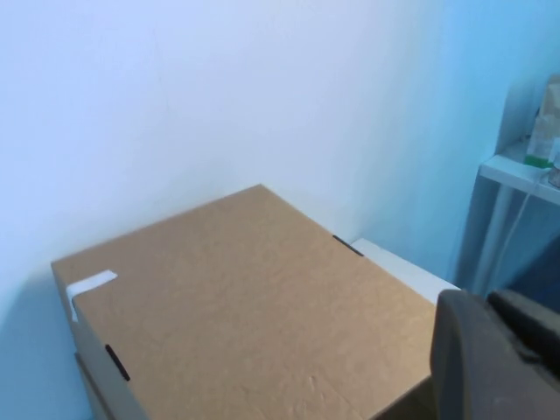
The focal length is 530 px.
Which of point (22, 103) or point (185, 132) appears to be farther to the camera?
point (185, 132)

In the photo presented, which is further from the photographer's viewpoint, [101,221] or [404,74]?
[404,74]

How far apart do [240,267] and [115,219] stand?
139 millimetres

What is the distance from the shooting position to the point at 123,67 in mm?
458

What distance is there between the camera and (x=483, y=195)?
3.873ft

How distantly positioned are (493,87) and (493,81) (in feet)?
0.06

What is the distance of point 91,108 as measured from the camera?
0.45m

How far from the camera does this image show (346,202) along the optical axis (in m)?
0.81

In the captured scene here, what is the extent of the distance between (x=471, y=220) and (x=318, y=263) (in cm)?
81.3

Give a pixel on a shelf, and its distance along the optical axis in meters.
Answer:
[522, 167], 1.129 meters

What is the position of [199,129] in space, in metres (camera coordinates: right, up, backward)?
(-0.078, 0.089, -0.546)

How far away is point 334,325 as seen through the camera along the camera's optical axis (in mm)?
424

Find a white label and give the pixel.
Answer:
(92, 283)

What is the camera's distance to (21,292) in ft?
1.59

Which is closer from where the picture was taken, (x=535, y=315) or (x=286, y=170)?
(x=535, y=315)

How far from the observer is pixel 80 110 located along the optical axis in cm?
44.8

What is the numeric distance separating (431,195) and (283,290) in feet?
2.07

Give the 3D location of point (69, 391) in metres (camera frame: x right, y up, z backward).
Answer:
(-0.220, -0.189, -0.575)

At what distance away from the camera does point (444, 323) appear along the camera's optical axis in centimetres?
10.8
